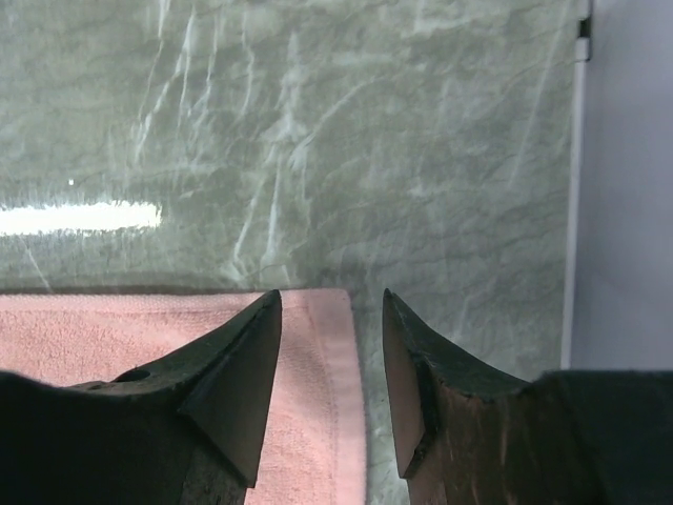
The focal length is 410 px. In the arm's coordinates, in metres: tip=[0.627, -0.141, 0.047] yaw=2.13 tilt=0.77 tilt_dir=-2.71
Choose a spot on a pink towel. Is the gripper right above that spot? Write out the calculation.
Pink towel: at (59, 339)
Going straight down, the gripper lands at: (325, 287)
Gap right in the image ~ -0.107 m
Gap up in the image ~ -0.018 m
Image right, in the arm's axes = (cos(yaw), sin(yaw)) = (cos(2.13), sin(2.13)) = (-0.531, 0.848)
Image up, in the arm's axes = (-sin(yaw), cos(yaw)) = (-0.848, -0.531)
Move = gap right * image right + gap up * image up = -0.107 * (-0.531, 0.848) + (-0.018) * (-0.848, -0.531) = (0.072, -0.081) m
New position = tip + move = (0.627, -0.141) + (0.072, -0.081) = (0.699, -0.222) m
Length of the move = sqrt(0.072**2 + (-0.081)**2) = 0.108 m
Lined up (within 0.02 m)? 0.108 >= 0.02, so no
